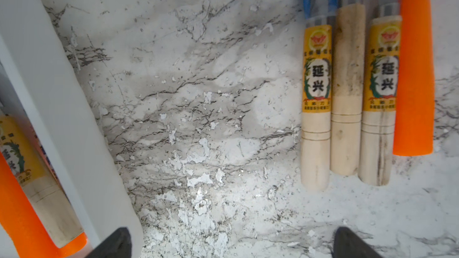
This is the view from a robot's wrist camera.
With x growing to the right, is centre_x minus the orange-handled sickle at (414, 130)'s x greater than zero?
no
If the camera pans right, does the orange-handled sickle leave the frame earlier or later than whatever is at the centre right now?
later
